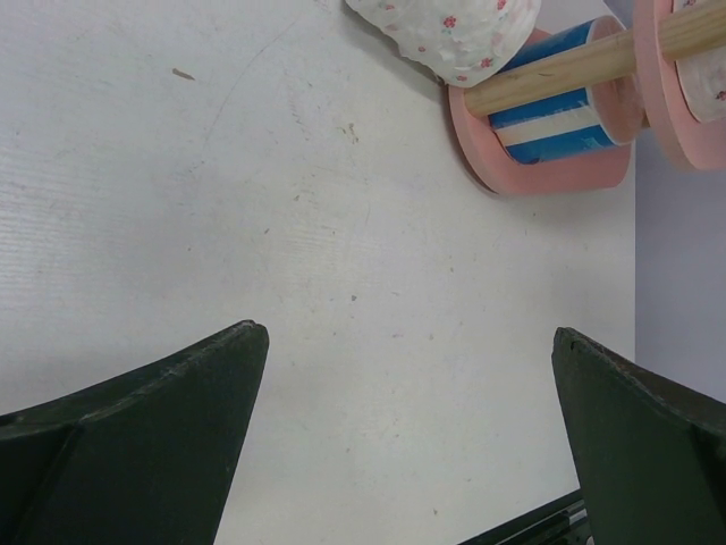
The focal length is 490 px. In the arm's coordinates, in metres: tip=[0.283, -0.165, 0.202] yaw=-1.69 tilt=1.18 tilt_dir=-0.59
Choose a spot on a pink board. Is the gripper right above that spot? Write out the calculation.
Pink board: pixel (722, 144)
Spot straight below the gripper: (167, 326)
Gap right in the picture ~ 0.379 m
Gap up in the picture ~ 0.160 m
Picture right, in the arm's axes = (cos(yaw), sin(yaw)) = (cos(-1.69), sin(-1.69)) = (-0.119, -0.993)
Picture up, in the arm's axes = (-sin(yaw), cos(yaw)) = (0.993, -0.119)
Move = gap right * picture right + gap up * picture up = 0.379 * (-0.119, -0.993) + 0.160 * (0.993, -0.119) = (0.114, -0.395) m
New position = tip + move = (0.283, -0.165) + (0.114, -0.395) = (0.397, -0.560) m
Distance to move = sqrt(0.114**2 + (-0.395)**2) = 0.411 m
Lined up (within 0.02 m)? 0.411 >= 0.02, so no
